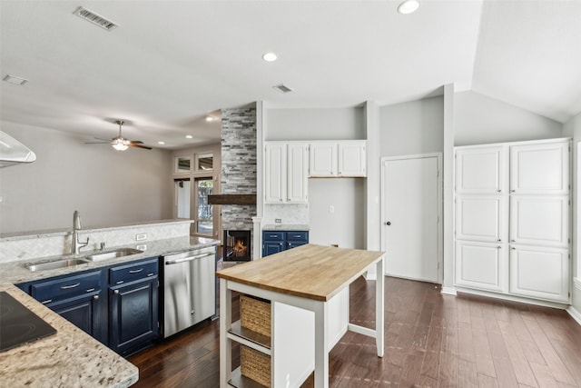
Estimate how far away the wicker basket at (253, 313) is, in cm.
189.4
